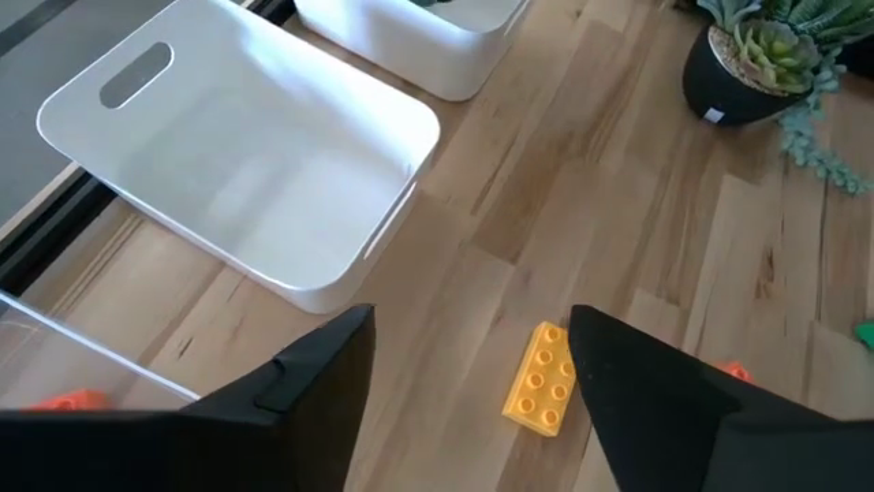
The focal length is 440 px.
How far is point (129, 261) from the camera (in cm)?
29.0
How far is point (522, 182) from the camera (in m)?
0.35
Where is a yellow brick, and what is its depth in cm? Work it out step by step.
Position in the image: (542, 379)
Opposite edges: (519, 368), (572, 389)
Apparent size = sqrt((572 - 519)**2 + (389 - 368)**2) = 57 px
Physical size ~ 3.4 cm
Depth = focal length * physical size / apparent size = 440 * 3.4 / 57 = 26.2 cm
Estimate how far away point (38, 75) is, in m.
1.23
